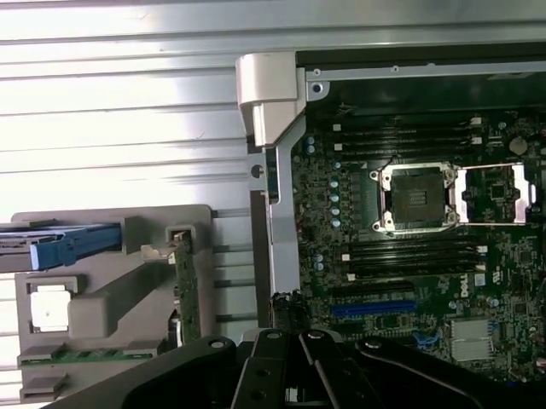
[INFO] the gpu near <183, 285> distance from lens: 12.1 inches.
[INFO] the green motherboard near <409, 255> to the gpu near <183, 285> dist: 9.4 inches.
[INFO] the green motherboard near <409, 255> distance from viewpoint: 14.4 inches.
